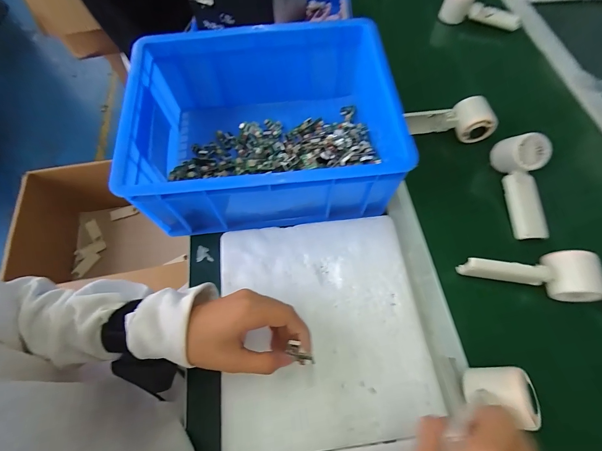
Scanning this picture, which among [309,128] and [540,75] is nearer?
[309,128]

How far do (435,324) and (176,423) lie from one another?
0.333m

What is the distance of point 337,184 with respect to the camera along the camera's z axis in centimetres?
33.7

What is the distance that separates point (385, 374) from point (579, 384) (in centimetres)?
59.2

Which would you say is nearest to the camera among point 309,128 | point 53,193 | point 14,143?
point 309,128

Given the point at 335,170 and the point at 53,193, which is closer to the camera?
the point at 335,170

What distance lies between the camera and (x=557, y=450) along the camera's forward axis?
57.2cm

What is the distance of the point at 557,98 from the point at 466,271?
0.577 meters

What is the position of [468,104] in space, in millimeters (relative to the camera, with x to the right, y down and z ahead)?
(278, -202, 482)

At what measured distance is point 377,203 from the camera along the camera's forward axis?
1.341 feet

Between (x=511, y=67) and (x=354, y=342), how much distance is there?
73.9 centimetres

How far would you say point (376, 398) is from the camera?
1.053 feet

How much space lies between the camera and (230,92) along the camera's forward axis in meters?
0.504

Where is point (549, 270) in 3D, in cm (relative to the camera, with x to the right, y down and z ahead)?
(31.9, 5.9, 36.5)

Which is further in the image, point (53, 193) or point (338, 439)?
point (53, 193)

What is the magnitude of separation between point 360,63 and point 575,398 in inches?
31.83

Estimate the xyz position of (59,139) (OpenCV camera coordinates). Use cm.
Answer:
(-129.8, -46.4, 158.3)

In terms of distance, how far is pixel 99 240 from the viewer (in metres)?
1.067

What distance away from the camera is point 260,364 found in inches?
10.76

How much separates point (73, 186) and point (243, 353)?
1.110m

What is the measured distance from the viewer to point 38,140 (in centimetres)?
155.8

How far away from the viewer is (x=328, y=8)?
1.914 feet

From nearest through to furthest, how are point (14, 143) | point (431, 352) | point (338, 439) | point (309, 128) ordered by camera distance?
point (338, 439), point (431, 352), point (309, 128), point (14, 143)
